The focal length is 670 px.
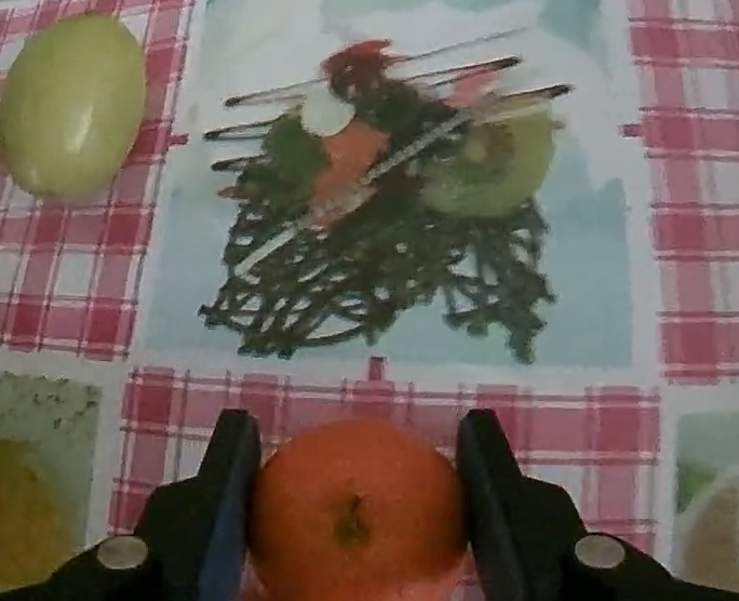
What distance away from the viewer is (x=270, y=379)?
15.1 centimetres

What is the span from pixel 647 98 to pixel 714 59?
25 millimetres

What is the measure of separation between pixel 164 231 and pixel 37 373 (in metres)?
0.052

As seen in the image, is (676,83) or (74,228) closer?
(676,83)

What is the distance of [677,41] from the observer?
0.154 meters

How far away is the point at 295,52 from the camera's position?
0.174 metres

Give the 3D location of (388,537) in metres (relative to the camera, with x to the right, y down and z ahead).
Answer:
(0.003, 0.036, 0.097)

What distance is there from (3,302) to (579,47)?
0.574 feet

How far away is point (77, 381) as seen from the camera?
15.9 centimetres

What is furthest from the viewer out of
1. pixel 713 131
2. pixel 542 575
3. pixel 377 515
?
pixel 713 131

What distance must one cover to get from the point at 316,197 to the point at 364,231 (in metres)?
0.016

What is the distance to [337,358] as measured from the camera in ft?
0.490

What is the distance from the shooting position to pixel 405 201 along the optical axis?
0.157m

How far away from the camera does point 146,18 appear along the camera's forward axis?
18.8 cm

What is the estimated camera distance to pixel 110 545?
77mm

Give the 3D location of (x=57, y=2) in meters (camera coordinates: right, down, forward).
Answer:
(-0.111, -0.105, 0.200)

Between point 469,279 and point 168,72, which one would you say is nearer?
point 469,279

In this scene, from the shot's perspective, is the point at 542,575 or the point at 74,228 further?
the point at 74,228

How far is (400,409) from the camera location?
5.65 inches

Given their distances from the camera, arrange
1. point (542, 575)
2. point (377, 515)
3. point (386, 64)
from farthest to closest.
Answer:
point (386, 64)
point (377, 515)
point (542, 575)

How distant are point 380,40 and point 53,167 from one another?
0.305 feet

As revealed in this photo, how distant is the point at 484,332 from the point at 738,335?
5.9 centimetres

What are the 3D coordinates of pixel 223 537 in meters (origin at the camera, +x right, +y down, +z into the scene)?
(-0.020, 0.034, 0.088)
